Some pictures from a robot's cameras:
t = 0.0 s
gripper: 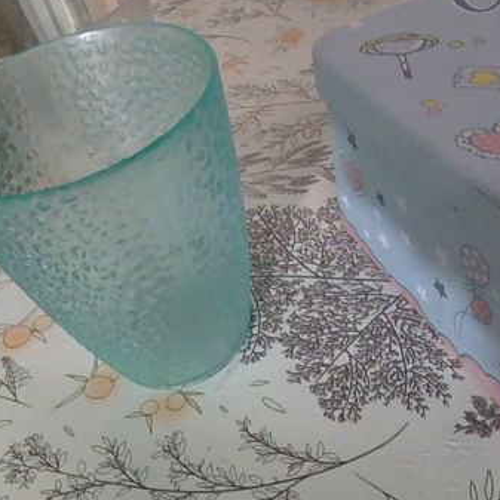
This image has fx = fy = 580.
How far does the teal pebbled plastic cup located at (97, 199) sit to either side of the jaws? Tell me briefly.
About 3.6 centimeters left, I think.
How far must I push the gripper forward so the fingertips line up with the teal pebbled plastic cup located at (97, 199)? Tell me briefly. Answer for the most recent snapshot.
About 4.8 centimeters.
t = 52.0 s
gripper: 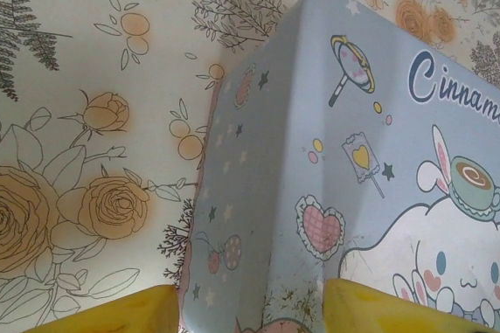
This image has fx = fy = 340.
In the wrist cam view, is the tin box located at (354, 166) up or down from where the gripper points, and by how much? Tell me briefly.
Target offset 2.7 centimeters up.
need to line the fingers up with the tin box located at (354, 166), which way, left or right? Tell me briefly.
Right, no doubt.
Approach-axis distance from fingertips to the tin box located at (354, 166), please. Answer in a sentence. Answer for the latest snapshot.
It's 3.0 centimeters.
